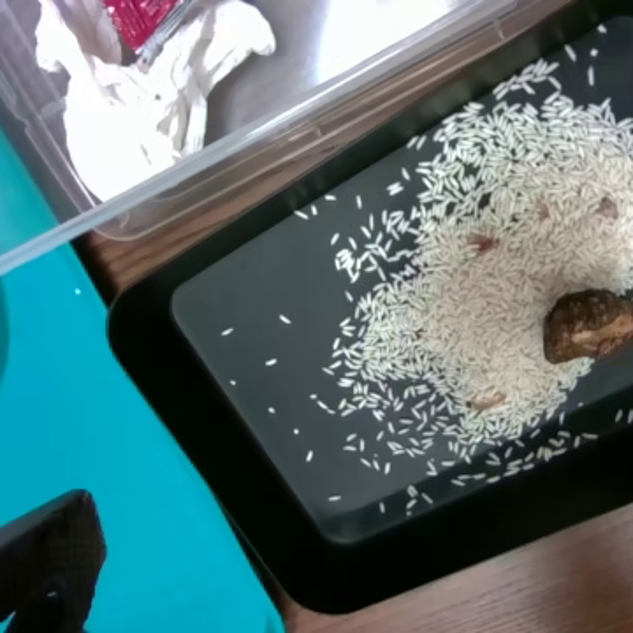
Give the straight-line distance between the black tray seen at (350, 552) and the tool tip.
about 234 millimeters
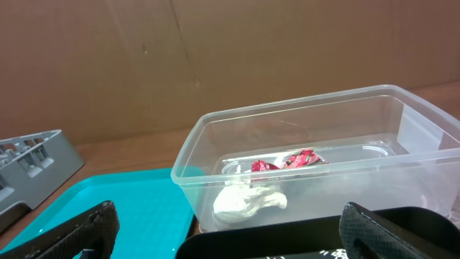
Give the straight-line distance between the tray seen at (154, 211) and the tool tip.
about 326 millimeters
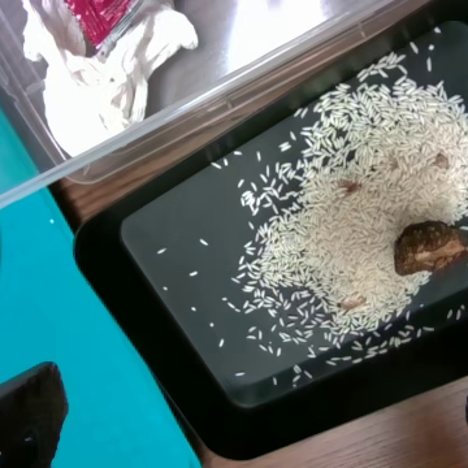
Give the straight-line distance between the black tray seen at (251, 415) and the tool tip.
about 237 millimeters
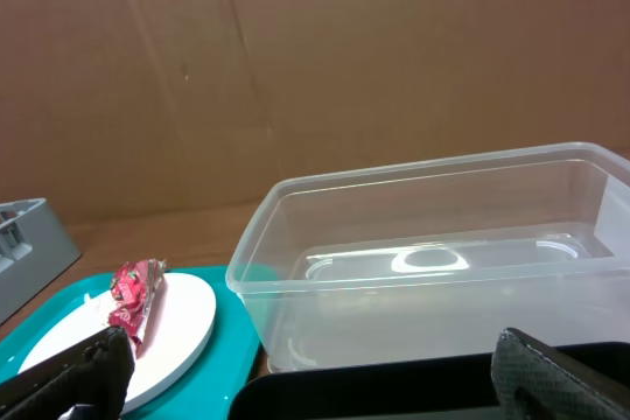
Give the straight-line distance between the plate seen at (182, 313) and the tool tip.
about 340 millimeters
